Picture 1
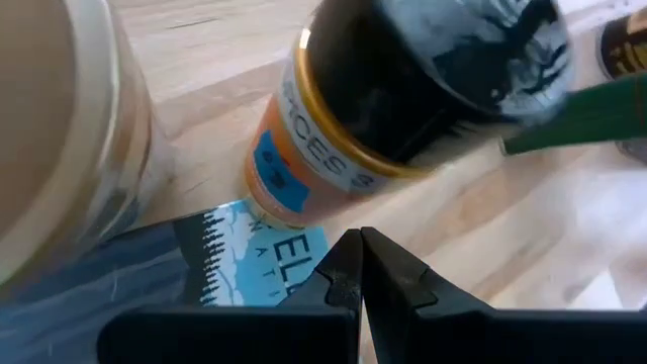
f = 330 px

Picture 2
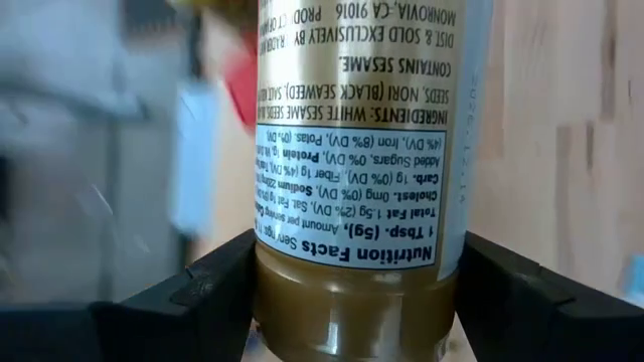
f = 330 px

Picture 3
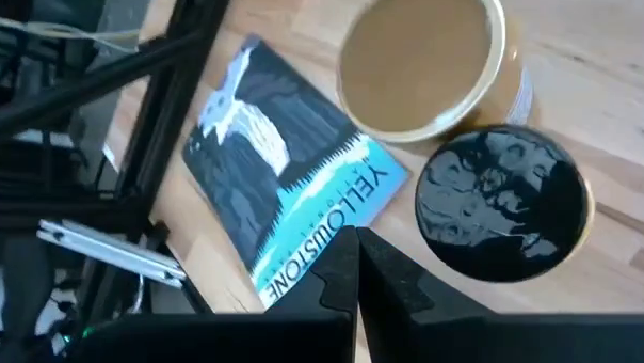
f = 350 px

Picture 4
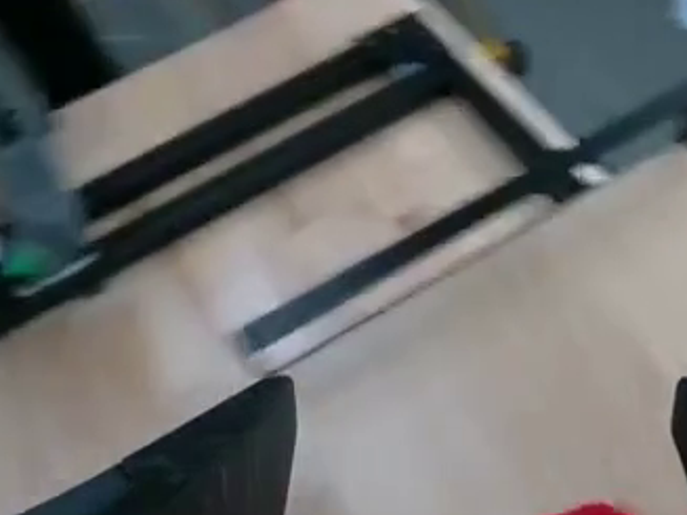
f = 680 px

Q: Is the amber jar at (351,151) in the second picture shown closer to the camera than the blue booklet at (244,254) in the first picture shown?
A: Yes
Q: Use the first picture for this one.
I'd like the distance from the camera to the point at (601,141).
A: 15.9 centimetres
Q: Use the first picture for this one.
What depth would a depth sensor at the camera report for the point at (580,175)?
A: 23.8 centimetres
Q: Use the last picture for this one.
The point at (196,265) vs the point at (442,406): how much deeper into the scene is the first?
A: 24.7 centimetres
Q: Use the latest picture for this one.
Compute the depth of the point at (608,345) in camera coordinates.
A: 23.5 centimetres
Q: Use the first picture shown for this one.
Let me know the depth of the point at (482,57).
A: 5.2 centimetres
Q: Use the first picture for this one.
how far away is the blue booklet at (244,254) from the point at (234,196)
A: 2.6 centimetres
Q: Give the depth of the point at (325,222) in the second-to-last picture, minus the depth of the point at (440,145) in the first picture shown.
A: 19.3 centimetres
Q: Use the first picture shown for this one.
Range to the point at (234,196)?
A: 14.7 centimetres
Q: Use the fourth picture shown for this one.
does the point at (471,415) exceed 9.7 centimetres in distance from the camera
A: Yes
